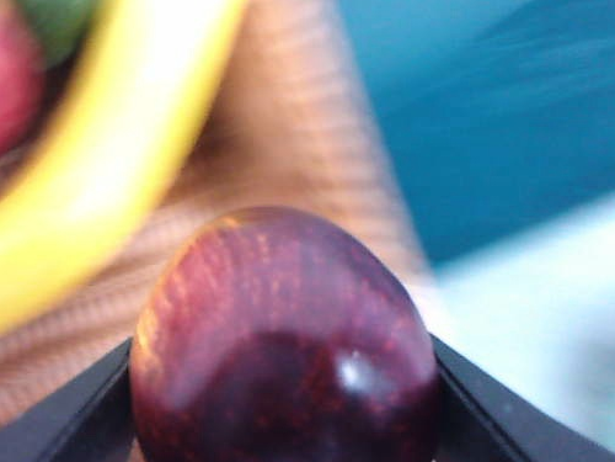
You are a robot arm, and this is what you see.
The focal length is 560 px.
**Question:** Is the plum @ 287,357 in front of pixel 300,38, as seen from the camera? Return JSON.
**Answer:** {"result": true}

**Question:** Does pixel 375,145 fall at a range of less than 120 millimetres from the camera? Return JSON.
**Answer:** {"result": false}

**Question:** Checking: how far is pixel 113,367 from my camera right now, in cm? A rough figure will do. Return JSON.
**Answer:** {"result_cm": 10}

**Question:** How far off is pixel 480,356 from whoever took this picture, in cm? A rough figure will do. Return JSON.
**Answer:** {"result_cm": 28}

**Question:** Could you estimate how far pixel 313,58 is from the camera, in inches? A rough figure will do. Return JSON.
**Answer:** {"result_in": 8}

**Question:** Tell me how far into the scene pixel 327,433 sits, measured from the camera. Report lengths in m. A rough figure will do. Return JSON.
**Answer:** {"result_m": 0.09}

